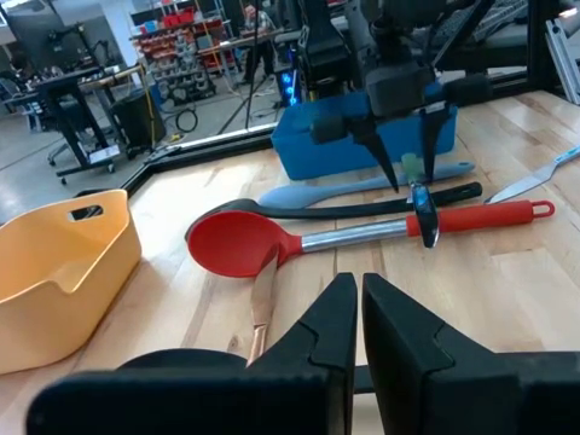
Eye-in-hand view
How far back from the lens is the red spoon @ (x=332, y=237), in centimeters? ~38.7 cm
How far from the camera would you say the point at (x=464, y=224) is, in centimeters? ~34.7 cm
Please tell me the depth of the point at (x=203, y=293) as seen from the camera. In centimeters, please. ~38.6 cm
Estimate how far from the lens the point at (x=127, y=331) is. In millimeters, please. ~365 mm
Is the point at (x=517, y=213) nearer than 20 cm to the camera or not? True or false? false
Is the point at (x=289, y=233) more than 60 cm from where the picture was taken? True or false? false
